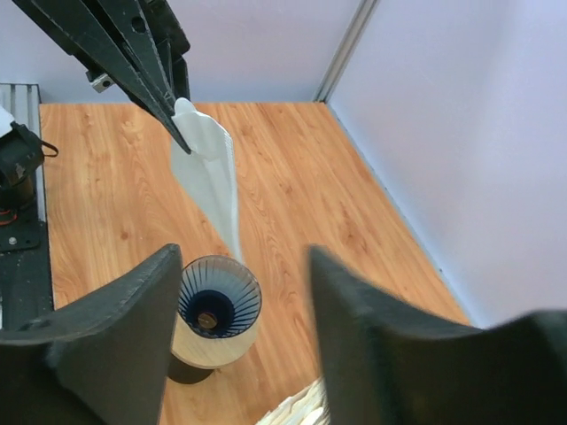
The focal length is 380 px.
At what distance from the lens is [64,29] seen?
201 mm

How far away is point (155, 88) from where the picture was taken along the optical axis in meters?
0.230

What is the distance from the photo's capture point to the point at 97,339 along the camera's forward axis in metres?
0.066

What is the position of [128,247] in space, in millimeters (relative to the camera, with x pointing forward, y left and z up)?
(608, 258, -58)

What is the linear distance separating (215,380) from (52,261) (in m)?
0.306

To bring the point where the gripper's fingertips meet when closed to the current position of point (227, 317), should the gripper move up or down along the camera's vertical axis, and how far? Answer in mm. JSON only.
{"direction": "down", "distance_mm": 108}

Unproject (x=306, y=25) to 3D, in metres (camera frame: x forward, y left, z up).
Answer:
(0.905, -0.054, 0.444)

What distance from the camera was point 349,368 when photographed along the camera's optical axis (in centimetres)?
9.2

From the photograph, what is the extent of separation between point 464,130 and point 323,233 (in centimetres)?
33.4

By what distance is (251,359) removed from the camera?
571 mm

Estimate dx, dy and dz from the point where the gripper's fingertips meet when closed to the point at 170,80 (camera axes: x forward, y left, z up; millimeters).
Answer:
(103, 56, 107)

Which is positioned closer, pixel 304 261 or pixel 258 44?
pixel 304 261

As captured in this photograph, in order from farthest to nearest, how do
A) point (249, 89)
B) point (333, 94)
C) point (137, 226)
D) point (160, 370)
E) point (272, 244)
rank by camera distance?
point (333, 94)
point (249, 89)
point (272, 244)
point (137, 226)
point (160, 370)

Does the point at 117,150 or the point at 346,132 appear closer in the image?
the point at 117,150

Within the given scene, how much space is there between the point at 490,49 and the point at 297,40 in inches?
16.60

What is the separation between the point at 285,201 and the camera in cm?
79.4

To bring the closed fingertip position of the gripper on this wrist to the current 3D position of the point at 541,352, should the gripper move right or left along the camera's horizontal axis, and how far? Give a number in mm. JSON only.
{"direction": "right", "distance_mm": 45}

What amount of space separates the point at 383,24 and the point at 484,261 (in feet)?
1.875

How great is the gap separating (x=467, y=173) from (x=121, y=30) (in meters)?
0.716

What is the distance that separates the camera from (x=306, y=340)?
622 millimetres

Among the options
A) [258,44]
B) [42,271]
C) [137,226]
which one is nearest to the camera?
[42,271]

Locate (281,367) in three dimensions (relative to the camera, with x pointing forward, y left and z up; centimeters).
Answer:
(58.1, 0.5, -23.5)

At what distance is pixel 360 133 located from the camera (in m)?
1.008

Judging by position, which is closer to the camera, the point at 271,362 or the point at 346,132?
the point at 271,362

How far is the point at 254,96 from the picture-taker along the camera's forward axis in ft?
3.333

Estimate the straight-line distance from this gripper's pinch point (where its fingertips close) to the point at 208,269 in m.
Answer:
0.297

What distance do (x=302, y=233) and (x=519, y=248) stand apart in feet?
1.239
